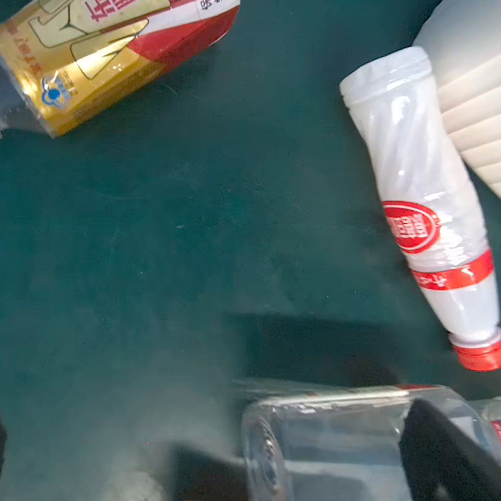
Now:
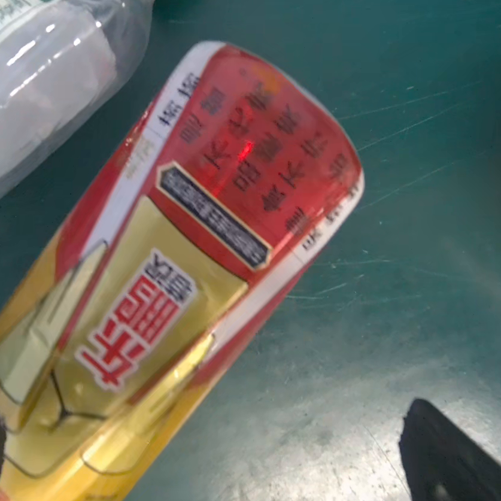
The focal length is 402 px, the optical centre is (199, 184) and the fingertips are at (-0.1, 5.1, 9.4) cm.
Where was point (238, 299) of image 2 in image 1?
[164, 8]
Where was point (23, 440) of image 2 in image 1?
[45, 28]
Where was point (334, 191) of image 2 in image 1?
out of view
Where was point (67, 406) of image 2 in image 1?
[71, 22]
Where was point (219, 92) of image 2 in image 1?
out of view
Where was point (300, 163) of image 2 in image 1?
out of view
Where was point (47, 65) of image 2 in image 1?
out of view
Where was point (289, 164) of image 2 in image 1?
out of view
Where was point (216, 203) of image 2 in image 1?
out of view
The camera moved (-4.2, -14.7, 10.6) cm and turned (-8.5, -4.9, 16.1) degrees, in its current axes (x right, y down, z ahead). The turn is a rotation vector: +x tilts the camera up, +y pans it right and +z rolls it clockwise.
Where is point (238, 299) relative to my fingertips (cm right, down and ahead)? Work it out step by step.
Match in image 1: (164, 8)
Lens distortion: small, but non-square pixels can throw off triangulation
Depth ≈ 10.6 cm
Right of the camera ≈ 1.0 cm
Down from the camera ≈ 2.8 cm
Offset = (right, down, depth) − fingertips = (1.0, 2.8, 10.6) − (-0.1, 5.1, 9.4) = (1.1, -2.3, 1.2) cm
Would the fingertips close on that exact spot? no
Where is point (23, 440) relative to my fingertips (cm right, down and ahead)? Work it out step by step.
Match in image 1: (45, 28)
Lens distortion: small, but non-square pixels can throw off triangulation
Depth ≈ 10.5 cm
Right of the camera ≈ -4.6 cm
Down from the camera ≈ 6.2 cm
Offset = (right, down, depth) − fingertips = (-4.6, 6.2, 10.5) − (-0.1, 5.1, 9.4) = (-4.5, 1.1, 1.1) cm
Would the fingertips close on that exact spot? maybe
